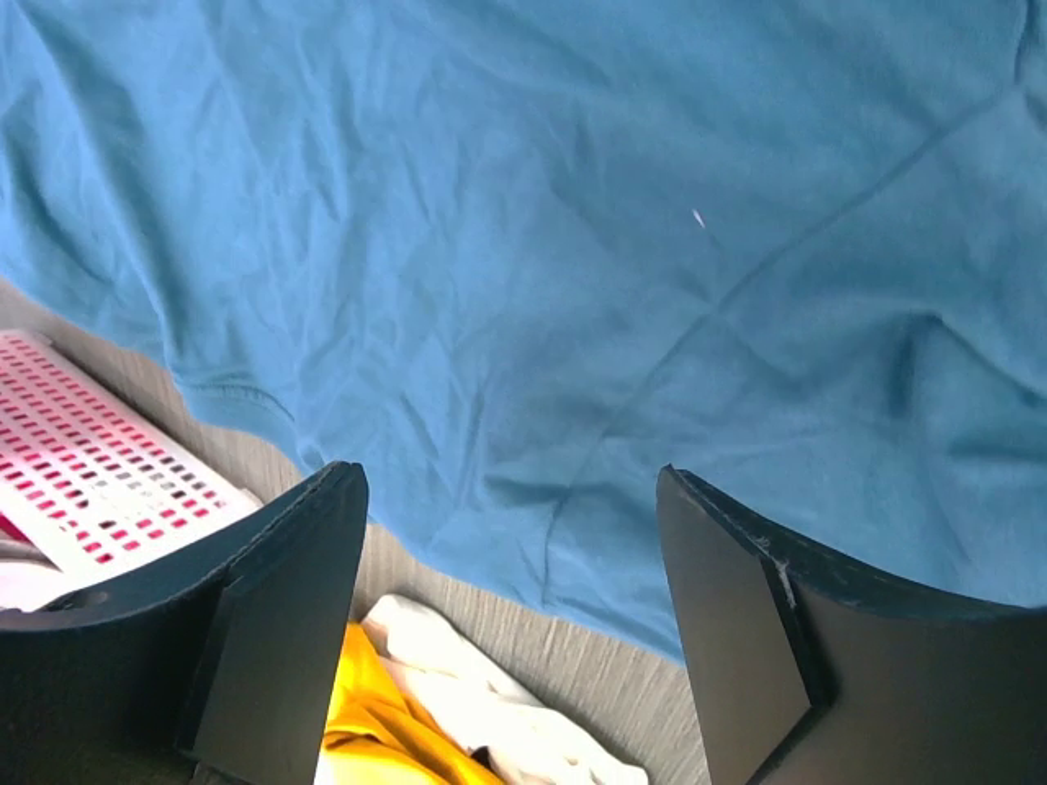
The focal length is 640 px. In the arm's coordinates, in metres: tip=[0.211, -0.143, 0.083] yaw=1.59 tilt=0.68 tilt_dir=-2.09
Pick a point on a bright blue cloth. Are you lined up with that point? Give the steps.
Bright blue cloth: pixel (401, 236)
Spot straight below the gripper: (624, 373)
Gap right in the picture ~ -0.095 m
Gap up in the picture ~ 0.022 m
Picture right, in the arm's axes = (cos(yaw), sin(yaw)) = (cos(1.59), sin(1.59)) = (-0.019, 1.000)
Picture up, in the arm's axes = (-sin(yaw), cos(yaw)) = (-1.000, -0.019)
Move = gap right * picture right + gap up * picture up = -0.095 * (-0.019, 1.000) + 0.022 * (-1.000, -0.019) = (-0.020, -0.095) m
Target = tip + move = (0.211, -0.143) + (-0.020, -0.095) = (0.191, -0.238) m
Distance to move = sqrt((-0.020)**2 + (-0.095)**2) = 0.097 m
Lined up (within 0.02 m)? 0.097 >= 0.02, so no
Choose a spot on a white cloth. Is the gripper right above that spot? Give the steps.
White cloth: pixel (481, 707)
Spot straight below the gripper: (624, 373)
Gap right in the picture ~ -0.058 m
Gap up in the picture ~ -0.213 m
Picture right, in the arm's axes = (cos(yaw), sin(yaw)) = (cos(1.59), sin(1.59)) = (-0.019, 1.000)
Picture up, in the arm's axes = (-sin(yaw), cos(yaw)) = (-1.000, -0.019)
Move = gap right * picture right + gap up * picture up = -0.058 * (-0.019, 1.000) + (-0.213) * (-1.000, -0.019) = (0.214, -0.054) m
Target = tip + move = (0.211, -0.143) + (0.214, -0.054) = (0.425, -0.197) m
Distance to move = sqrt(0.214**2 + (-0.054)**2) = 0.221 m
Lined up (within 0.02 m)? 0.221 >= 0.02, so no
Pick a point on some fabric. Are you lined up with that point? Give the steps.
Fabric: pixel (383, 740)
Spot straight below the gripper: (624, 373)
Gap right in the picture ~ -0.086 m
Gap up in the picture ~ -0.211 m
Picture right, in the arm's axes = (cos(yaw), sin(yaw)) = (cos(1.59), sin(1.59)) = (-0.019, 1.000)
Picture up, in the arm's axes = (-sin(yaw), cos(yaw)) = (-1.000, -0.019)
Move = gap right * picture right + gap up * picture up = -0.086 * (-0.019, 1.000) + (-0.211) * (-1.000, -0.019) = (0.213, -0.082) m
Target = tip + move = (0.211, -0.143) + (0.213, -0.082) = (0.424, -0.225) m
Distance to move = sqrt(0.213**2 + (-0.082)**2) = 0.228 m
Lined up (within 0.02 m)? 0.228 >= 0.02, so no
